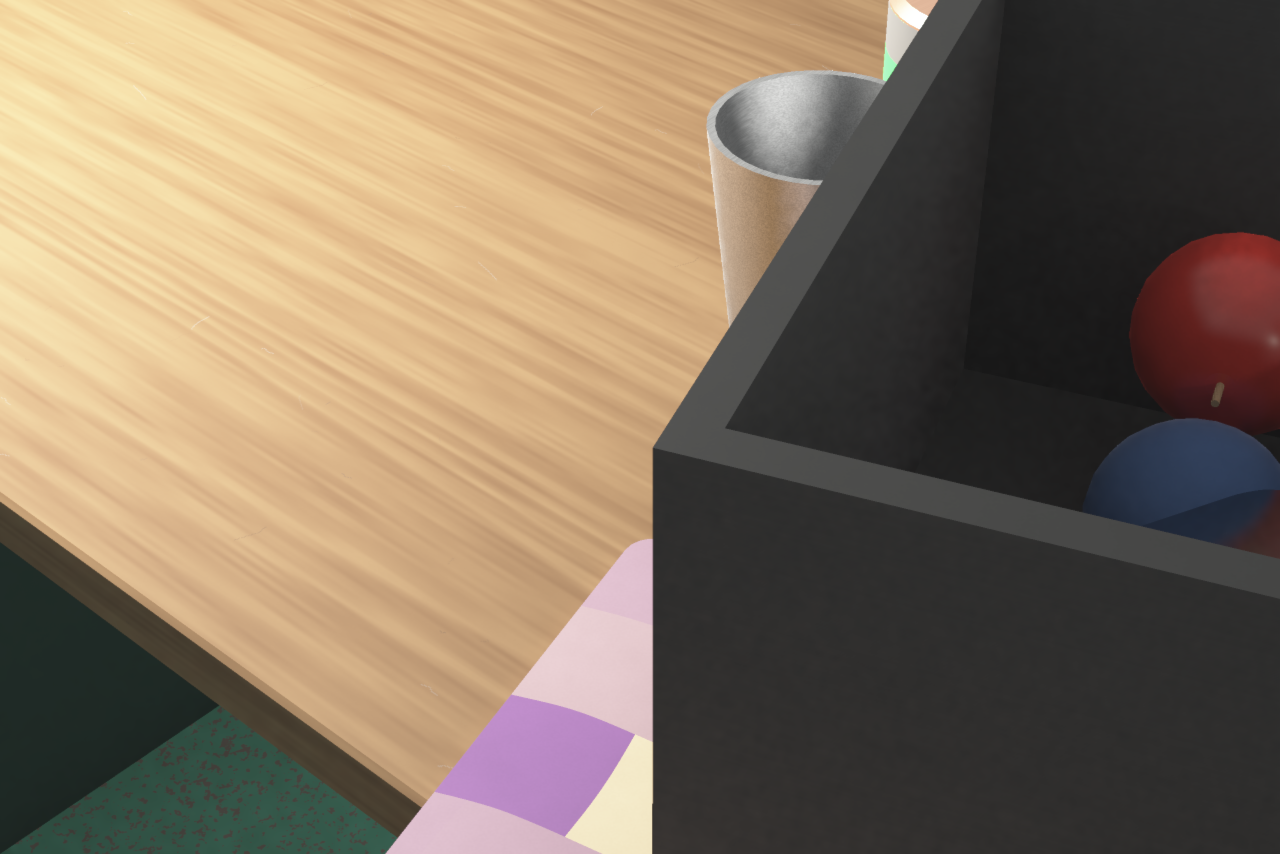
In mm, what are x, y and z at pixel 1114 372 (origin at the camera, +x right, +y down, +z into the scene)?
(172, -20, 750)

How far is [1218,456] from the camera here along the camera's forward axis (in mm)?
625

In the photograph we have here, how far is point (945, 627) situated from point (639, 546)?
0.245 metres

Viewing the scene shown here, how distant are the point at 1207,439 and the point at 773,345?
19.6cm

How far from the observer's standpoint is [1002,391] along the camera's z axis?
0.762 meters

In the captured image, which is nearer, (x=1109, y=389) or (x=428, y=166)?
(x=1109, y=389)

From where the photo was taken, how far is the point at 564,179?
2.943 ft

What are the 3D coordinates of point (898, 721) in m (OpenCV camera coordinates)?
(0.061, 0.069, 0.485)

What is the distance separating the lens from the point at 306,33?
1009mm

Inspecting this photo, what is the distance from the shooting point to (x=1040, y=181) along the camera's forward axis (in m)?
0.717

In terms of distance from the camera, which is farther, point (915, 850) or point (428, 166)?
point (428, 166)

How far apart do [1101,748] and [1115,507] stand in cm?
17.8

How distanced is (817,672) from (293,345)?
1.211 ft

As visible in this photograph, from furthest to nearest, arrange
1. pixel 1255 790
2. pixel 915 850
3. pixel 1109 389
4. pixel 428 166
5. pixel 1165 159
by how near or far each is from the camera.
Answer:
1. pixel 428 166
2. pixel 1109 389
3. pixel 1165 159
4. pixel 915 850
5. pixel 1255 790

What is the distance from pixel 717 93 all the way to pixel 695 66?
29 millimetres

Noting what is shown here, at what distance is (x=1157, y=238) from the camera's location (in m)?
0.712

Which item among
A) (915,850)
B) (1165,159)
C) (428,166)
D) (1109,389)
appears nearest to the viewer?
(915,850)

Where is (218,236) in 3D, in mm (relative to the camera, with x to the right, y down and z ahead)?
(-176, -79, 861)

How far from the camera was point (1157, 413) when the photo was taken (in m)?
0.751

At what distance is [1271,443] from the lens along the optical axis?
0.737 m

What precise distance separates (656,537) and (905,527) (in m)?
0.062

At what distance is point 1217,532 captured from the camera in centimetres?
56.8
